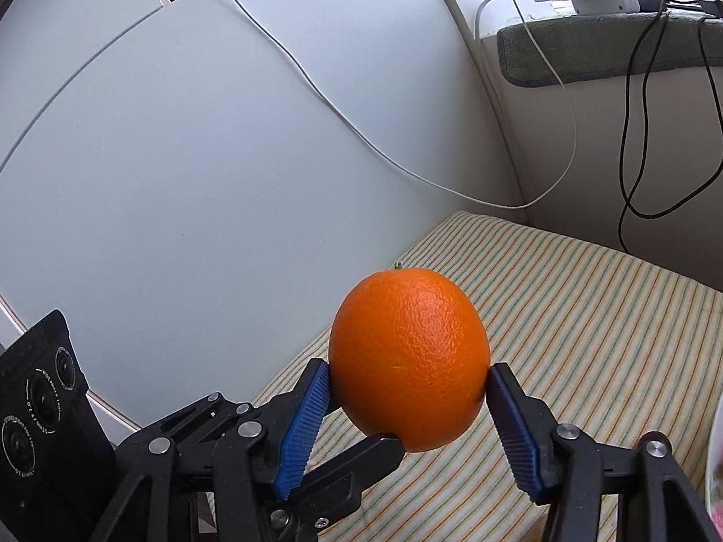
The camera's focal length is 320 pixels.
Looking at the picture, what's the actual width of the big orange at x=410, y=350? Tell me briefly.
Around 0.059 metres, I'd say.
